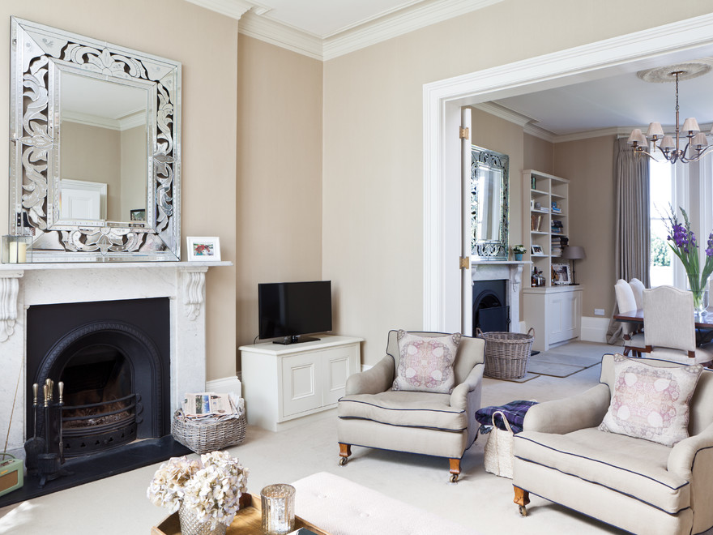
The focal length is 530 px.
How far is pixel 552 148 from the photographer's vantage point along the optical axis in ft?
27.3

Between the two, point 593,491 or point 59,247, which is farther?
point 59,247

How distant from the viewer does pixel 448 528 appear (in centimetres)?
185

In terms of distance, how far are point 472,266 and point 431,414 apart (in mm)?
3195

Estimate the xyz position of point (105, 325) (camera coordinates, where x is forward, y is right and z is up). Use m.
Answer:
(3.44, -1.63, -0.38)

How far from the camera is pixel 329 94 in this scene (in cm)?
492

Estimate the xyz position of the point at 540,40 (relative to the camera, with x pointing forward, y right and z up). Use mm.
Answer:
(3541, 1210, 1494)

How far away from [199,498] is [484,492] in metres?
1.85

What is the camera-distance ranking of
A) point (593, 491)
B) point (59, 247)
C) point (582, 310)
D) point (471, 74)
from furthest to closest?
1. point (582, 310)
2. point (471, 74)
3. point (59, 247)
4. point (593, 491)

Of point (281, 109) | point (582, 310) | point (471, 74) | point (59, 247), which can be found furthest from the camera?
point (582, 310)

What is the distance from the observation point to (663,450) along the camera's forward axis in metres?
2.48

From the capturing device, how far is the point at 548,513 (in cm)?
268

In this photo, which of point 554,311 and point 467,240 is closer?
point 467,240

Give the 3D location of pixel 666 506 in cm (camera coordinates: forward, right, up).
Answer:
(213, 123, -95)

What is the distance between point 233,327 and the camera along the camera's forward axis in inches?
163

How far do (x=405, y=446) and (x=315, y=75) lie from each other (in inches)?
133

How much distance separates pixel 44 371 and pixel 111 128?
5.18 feet

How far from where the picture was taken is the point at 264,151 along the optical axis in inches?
177

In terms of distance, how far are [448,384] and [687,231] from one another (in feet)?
11.0

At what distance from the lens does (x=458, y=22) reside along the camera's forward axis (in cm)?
397

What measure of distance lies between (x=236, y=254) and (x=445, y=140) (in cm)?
187

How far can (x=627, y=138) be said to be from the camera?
299 inches

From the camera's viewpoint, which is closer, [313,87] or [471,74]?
[471,74]
